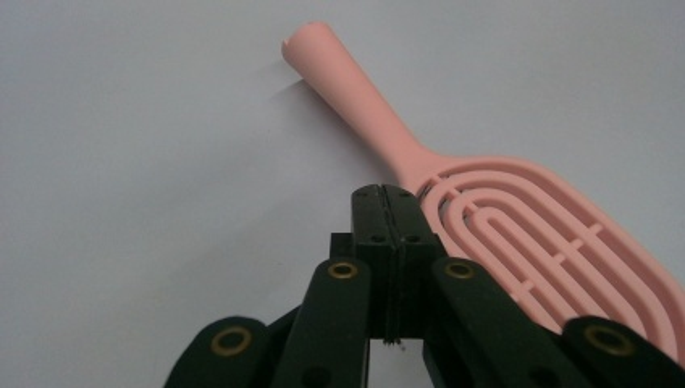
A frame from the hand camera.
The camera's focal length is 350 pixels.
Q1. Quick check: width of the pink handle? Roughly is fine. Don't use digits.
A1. two centimetres

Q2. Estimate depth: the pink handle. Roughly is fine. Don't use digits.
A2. eighteen centimetres

